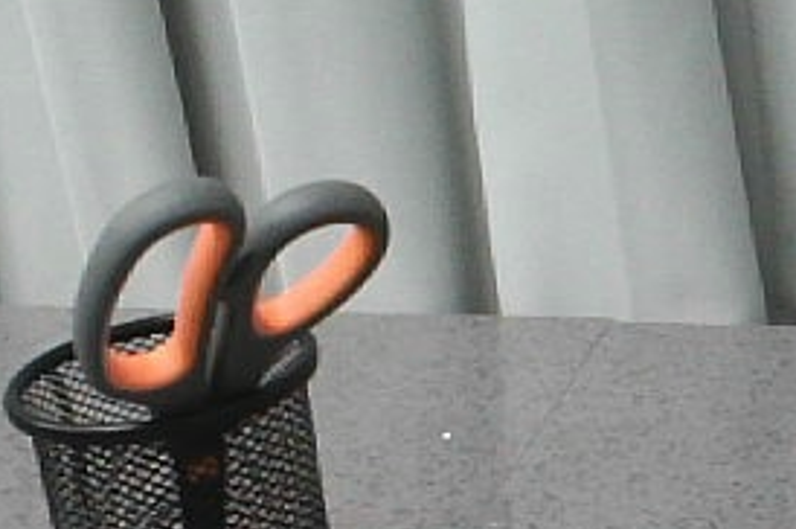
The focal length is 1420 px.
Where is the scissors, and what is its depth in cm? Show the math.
Position in the image: (233, 329)
Edge pixels: (80, 292), (347, 298)
Size in the image = √((347 − 80)² + (298 − 292)²) = 267 px
Real size ≈ 6.8 cm
Depth = focal length × real size ÷ size in the image = 1420 × 6.8 ÷ 267 = 36.2 cm
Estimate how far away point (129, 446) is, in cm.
36.5
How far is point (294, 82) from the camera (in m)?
0.70
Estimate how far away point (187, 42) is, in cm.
73.7
